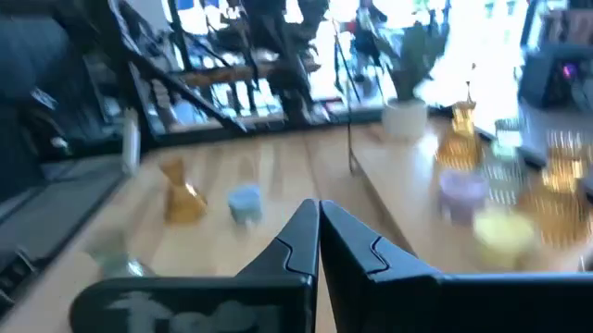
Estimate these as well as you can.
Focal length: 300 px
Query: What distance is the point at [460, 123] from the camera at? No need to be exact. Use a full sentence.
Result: The depth of the point at [460, 123] is 0.45 m.
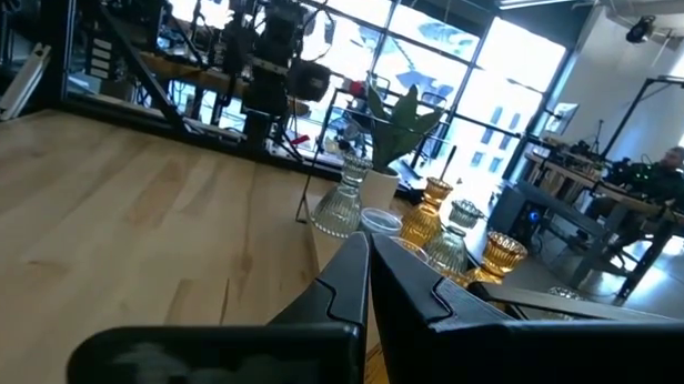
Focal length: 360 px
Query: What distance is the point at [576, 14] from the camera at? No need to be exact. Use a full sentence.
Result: The depth of the point at [576, 14] is 4.03 m.
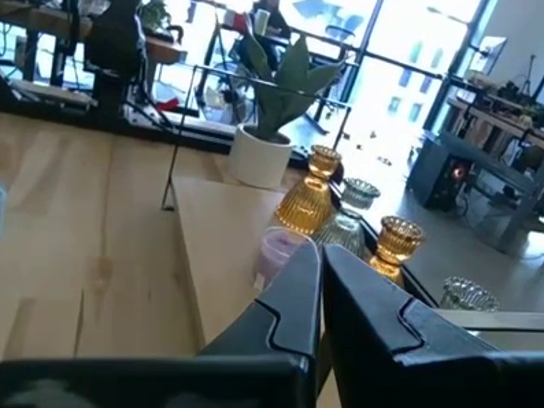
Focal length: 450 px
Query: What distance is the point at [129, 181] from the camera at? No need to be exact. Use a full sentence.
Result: The depth of the point at [129, 181] is 0.60 m.
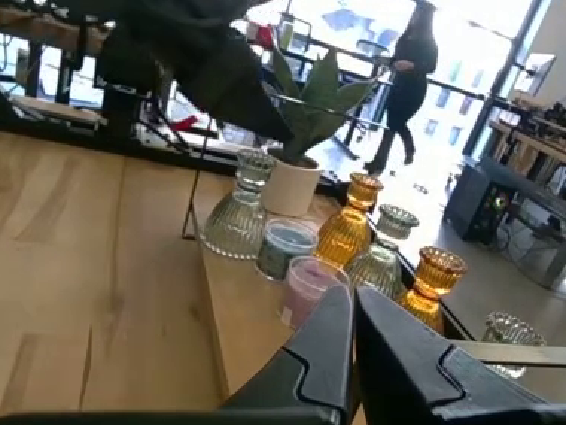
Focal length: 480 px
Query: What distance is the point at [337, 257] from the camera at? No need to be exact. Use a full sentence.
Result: The depth of the point at [337, 257] is 0.51 m.
